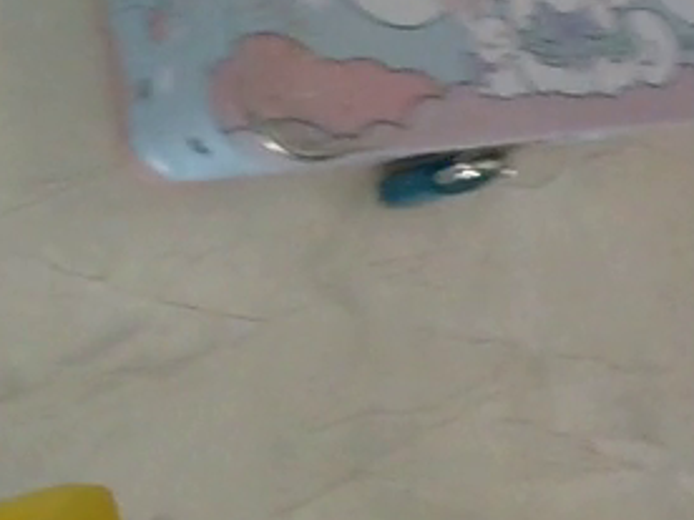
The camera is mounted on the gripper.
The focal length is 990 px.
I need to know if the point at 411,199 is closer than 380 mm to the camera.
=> Yes.
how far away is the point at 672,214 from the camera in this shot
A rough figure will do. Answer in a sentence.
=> The depth at the point at 672,214 is 359 mm.
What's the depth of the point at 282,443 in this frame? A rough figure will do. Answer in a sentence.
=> The range from the camera to the point at 282,443 is 272 mm.
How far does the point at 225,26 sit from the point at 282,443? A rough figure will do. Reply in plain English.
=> Straight-line distance, the point at 282,443 to the point at 225,26: 125 mm.
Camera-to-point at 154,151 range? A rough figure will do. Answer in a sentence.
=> The point at 154,151 appears at a camera distance of 241 mm.
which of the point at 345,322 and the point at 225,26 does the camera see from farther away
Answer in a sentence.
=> For the point at 345,322 versus the point at 225,26, the deeper object is the point at 345,322.
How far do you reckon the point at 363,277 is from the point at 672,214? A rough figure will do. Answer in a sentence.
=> In the real scene, the point at 363,277 and the point at 672,214 are separated by 139 mm, point to point.
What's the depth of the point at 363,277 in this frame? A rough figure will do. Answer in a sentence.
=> Looking through the camera, the point at 363,277 is about 287 mm away.
